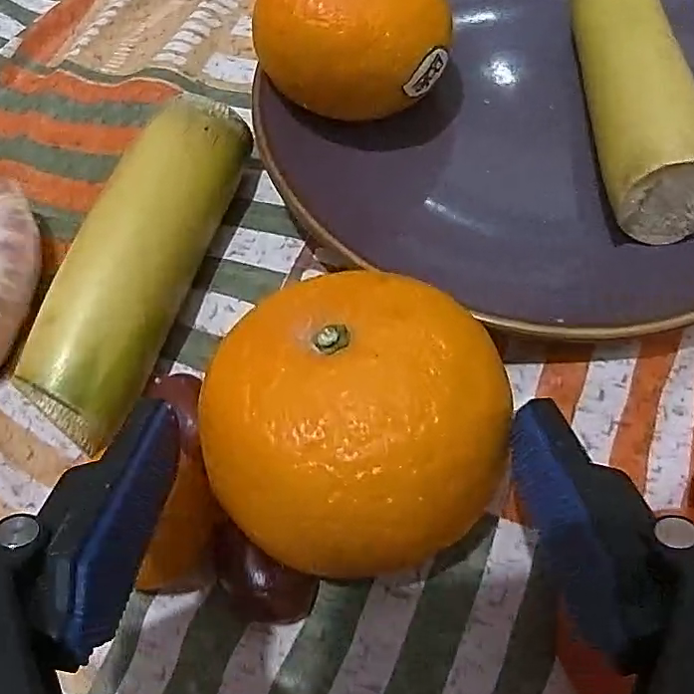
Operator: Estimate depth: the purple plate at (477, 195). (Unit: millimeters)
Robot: ~182 mm
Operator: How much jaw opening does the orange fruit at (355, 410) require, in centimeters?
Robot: ~6.0 cm
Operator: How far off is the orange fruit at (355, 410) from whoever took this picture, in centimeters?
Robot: ~10.3 cm
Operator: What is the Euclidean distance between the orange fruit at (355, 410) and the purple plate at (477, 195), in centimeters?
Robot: ~9.9 cm
